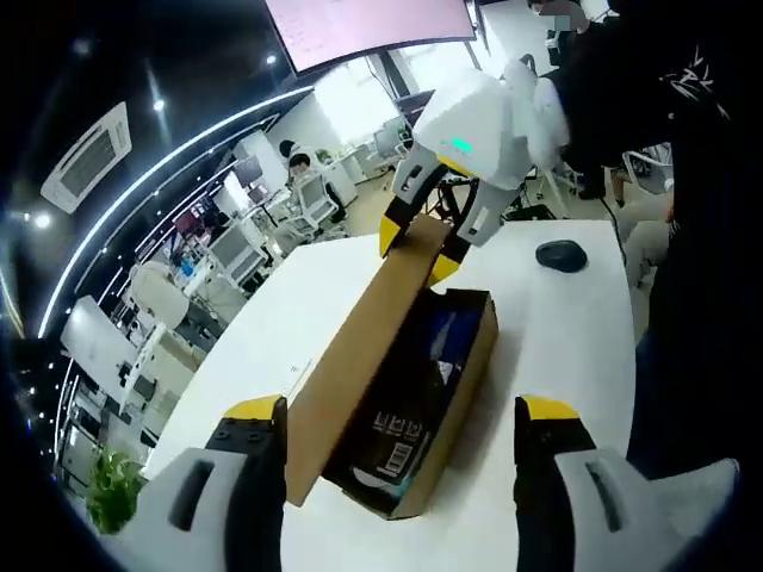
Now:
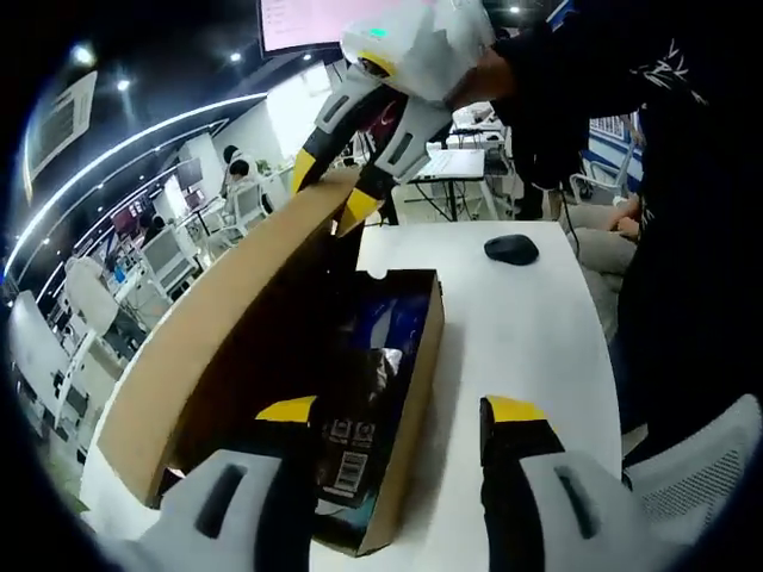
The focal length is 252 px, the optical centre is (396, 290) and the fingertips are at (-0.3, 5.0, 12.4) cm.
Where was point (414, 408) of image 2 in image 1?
[457, 410]
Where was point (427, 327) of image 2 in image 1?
[476, 343]
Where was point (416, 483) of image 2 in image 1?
[452, 469]
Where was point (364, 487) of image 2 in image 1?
[405, 470]
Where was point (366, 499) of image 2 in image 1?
[405, 479]
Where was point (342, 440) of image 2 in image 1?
[396, 433]
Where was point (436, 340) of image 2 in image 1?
[487, 350]
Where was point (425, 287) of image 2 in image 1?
[478, 306]
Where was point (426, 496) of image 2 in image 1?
[462, 483]
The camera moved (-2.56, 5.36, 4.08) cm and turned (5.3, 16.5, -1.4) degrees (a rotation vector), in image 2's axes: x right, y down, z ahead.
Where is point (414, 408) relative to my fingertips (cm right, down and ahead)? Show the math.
Same point in image 1: (457, 410)
Lens distortion: too large to triangulate
Depth by eye ≈ 20.1 cm
Right of the camera ≈ 1.6 cm
Down from the camera ≈ 10.2 cm
From the fingertips = (right, down, depth) − fingertips = (1.6, 10.2, 20.1) − (-0.3, 5.0, 12.4) = (1.9, 5.2, 7.7) cm
If I closed now, would that point be between the fingertips? no
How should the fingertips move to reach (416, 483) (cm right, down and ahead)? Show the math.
Same point in image 1: (452, 469)
Lens distortion: too large to triangulate
Depth by eye ≈ 18.8 cm
Right of the camera ≈ 1.9 cm
Down from the camera ≈ 18.4 cm
From the fingertips = (right, down, depth) − fingertips = (1.9, 18.4, 18.8) − (-0.3, 5.0, 12.4) = (2.2, 13.4, 6.4) cm
If I closed now, would that point be between the fingertips? no
